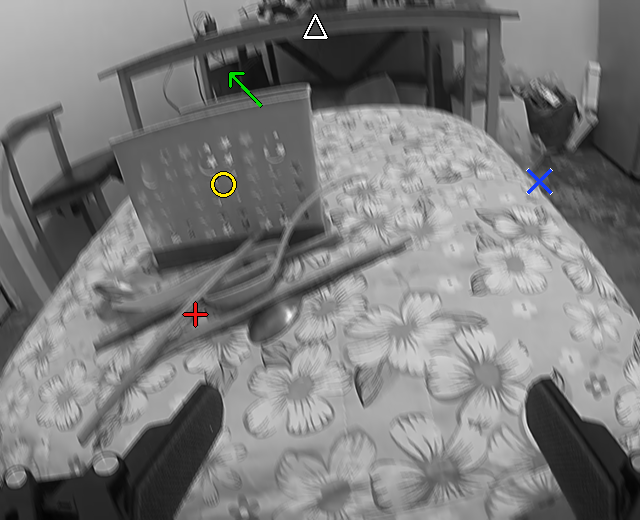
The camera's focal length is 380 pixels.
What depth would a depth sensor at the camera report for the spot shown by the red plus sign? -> about 0.29 metres
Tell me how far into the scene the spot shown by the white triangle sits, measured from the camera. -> about 0.81 metres
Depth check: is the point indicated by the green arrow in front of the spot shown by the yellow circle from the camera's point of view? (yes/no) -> no
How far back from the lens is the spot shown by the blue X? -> about 1.45 metres
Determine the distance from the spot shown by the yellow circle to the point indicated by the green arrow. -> about 1.61 metres
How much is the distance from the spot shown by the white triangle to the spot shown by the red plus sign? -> about 0.82 metres
